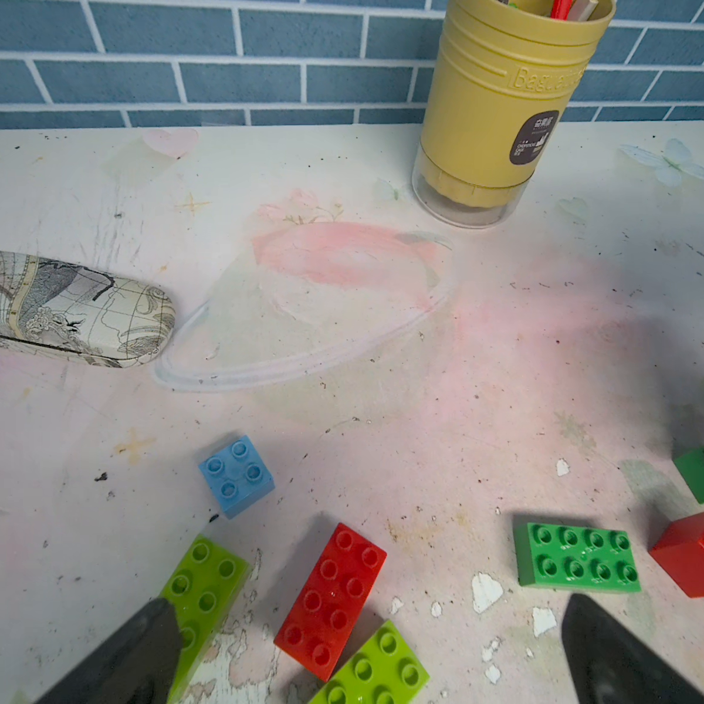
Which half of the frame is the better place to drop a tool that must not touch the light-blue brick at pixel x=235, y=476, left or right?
Right.
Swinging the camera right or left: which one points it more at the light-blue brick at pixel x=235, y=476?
Left.
